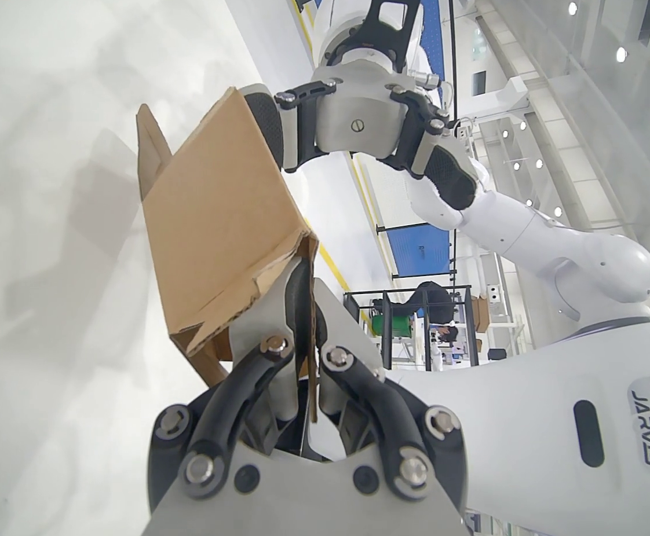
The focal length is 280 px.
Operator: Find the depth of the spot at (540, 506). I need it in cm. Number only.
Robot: 29.5
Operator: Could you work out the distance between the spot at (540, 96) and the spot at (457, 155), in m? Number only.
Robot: 6.347
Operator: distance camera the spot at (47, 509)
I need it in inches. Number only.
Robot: 5.6
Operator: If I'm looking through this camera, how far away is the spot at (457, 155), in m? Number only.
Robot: 0.158
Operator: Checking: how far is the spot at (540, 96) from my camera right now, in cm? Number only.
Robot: 465.1
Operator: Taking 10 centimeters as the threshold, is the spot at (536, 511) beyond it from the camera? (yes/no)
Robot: Yes
